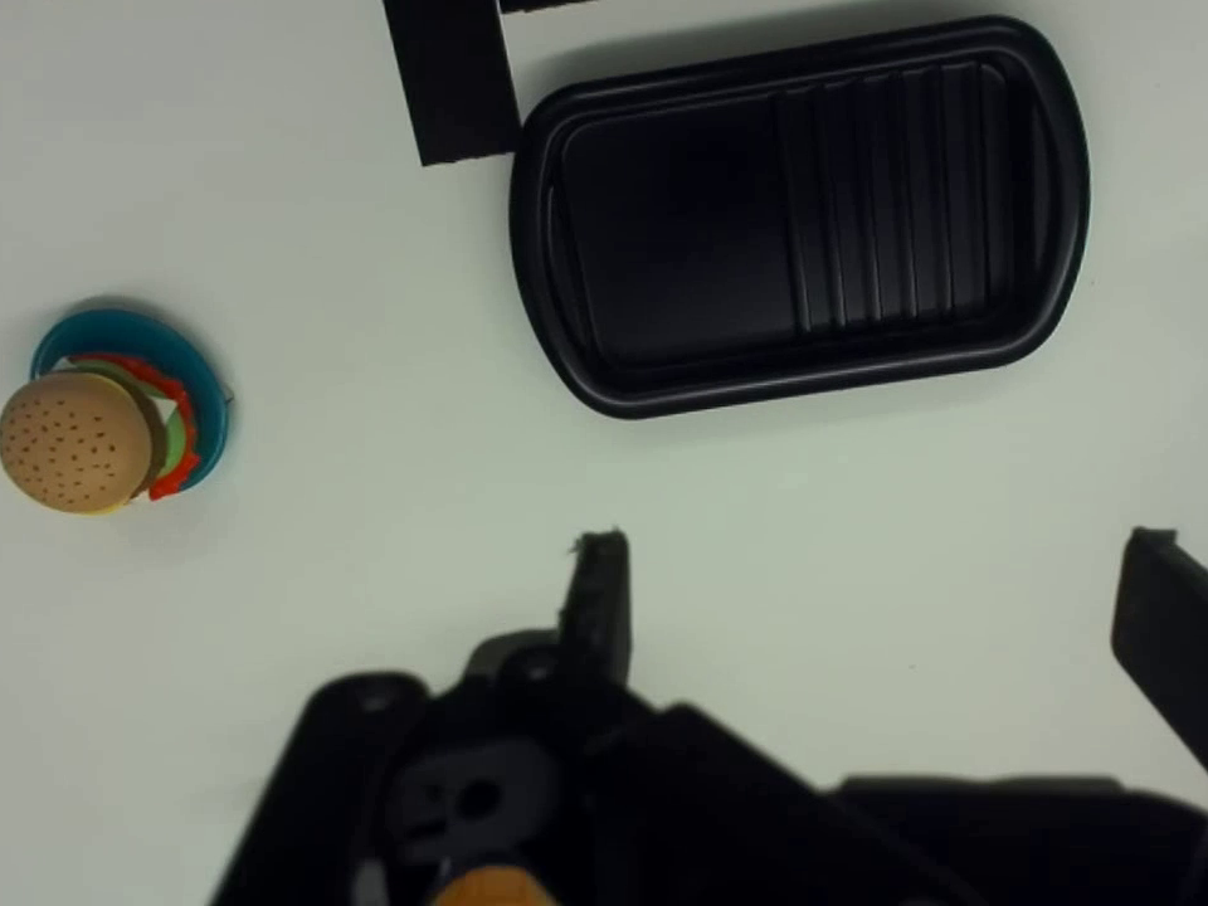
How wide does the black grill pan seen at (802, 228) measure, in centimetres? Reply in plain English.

The breadth of the black grill pan seen at (802, 228) is about 15.4 centimetres.

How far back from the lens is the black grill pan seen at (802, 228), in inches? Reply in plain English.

From the viewpoint of this photo, the black grill pan seen at (802, 228) is 17.3 inches away.

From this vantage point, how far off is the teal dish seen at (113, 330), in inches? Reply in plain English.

The z-distance from the camera to the teal dish seen at (113, 330) is 17.8 inches.

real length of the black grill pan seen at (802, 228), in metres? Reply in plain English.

Judging from the image, the black grill pan seen at (802, 228) is about 0.261 metres long.

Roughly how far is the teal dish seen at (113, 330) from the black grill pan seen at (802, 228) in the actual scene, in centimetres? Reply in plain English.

The black grill pan seen at (802, 228) lies at a distance from the teal dish seen at (113, 330) of about 33.9 centimetres.

